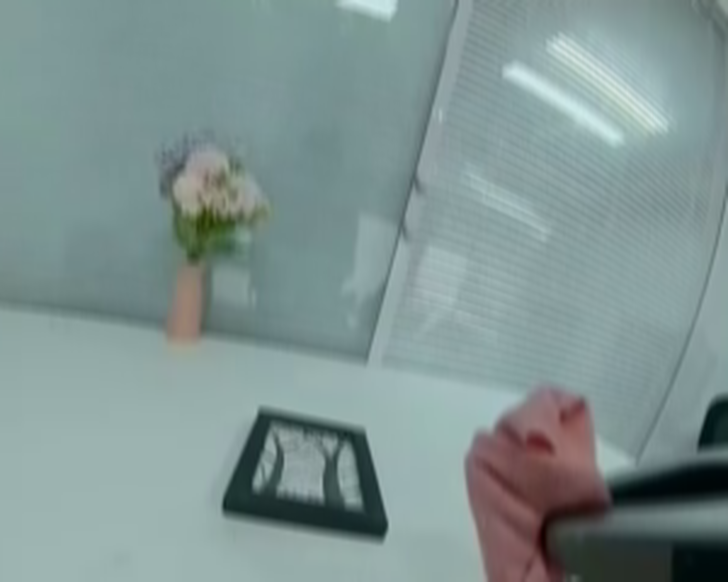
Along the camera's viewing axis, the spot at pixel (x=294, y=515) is 20 centimetres out.
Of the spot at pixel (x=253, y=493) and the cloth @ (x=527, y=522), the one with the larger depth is the spot at pixel (x=253, y=493).
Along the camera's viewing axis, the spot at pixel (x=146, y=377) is 37 centimetres out.
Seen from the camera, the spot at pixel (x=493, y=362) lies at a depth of 81 centimetres.
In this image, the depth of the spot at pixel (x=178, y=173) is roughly 49 centimetres.
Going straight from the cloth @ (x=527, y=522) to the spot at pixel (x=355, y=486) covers 17 centimetres.
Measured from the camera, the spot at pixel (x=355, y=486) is 25 centimetres away.
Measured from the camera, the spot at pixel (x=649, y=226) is 91 centimetres away.
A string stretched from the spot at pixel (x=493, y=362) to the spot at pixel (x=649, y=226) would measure 61 centimetres.
